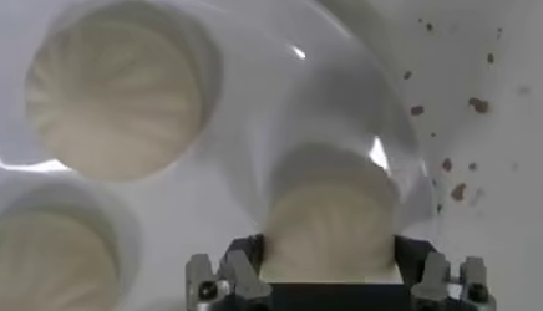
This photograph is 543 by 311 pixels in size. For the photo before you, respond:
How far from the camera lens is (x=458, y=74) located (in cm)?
23.8

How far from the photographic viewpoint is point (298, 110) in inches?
8.89

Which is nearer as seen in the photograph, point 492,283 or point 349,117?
point 349,117

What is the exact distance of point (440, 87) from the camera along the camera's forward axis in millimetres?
239

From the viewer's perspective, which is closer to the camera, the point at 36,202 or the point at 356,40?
the point at 356,40

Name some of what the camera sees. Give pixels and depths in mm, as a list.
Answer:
- plate (268, 55): 216 mm

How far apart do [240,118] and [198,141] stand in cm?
2.6

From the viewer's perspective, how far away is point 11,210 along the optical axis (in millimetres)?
231

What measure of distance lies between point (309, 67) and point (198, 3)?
0.209 feet

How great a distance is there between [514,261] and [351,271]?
0.128m

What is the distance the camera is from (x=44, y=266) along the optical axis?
21.4 cm

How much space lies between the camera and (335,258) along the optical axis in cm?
21.1

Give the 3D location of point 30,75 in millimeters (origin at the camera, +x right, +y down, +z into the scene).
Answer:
(-114, -38, 207)

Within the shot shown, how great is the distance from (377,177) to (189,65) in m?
0.118

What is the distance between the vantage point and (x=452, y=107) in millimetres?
241

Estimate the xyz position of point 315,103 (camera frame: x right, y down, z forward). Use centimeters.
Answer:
(2.5, -2.8, 22.3)

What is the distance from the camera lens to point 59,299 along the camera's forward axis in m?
0.211

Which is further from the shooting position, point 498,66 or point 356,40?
point 498,66
